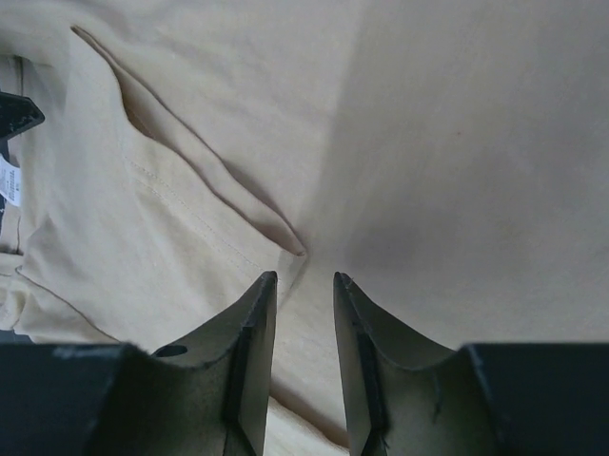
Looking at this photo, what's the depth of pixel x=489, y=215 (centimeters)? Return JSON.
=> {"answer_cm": 12.4}
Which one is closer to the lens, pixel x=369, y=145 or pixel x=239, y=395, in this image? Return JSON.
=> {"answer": "pixel x=239, y=395"}
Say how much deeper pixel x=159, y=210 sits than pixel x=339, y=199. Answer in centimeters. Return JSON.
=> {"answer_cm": 5.1}
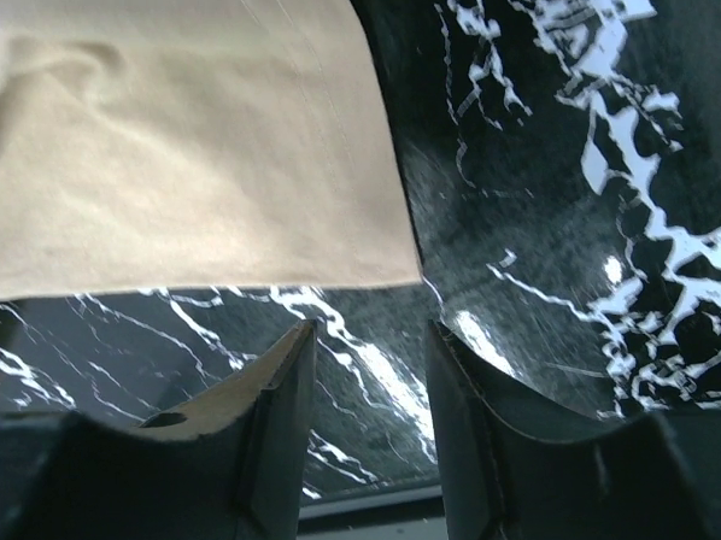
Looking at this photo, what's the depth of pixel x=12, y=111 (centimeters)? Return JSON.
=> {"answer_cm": 15.6}
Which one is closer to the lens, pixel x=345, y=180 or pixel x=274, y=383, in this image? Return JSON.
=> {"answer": "pixel x=274, y=383"}
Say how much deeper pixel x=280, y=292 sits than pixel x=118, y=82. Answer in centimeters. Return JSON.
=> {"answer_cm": 4.6}
